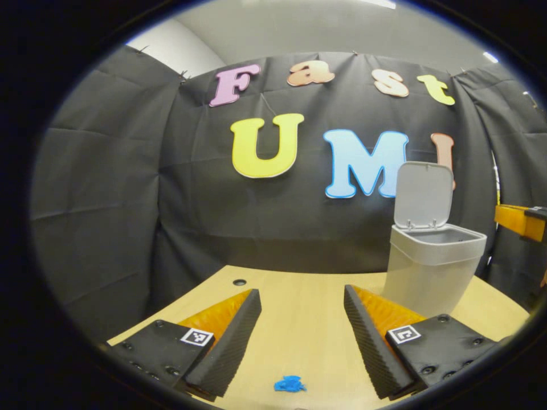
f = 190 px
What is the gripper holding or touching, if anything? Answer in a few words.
Nothing, it's open and empty
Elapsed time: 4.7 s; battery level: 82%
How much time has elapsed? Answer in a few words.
4.7 s
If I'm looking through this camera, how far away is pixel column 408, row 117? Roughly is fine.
Roughly 641 mm
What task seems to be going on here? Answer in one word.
Tidying
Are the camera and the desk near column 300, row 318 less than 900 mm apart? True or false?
True
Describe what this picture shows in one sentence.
An open gripper with two dark jaws is over a light wooden table with a small blue item and a whitish bin with its lid up, in front of a black curtain decorated with colourful letters.
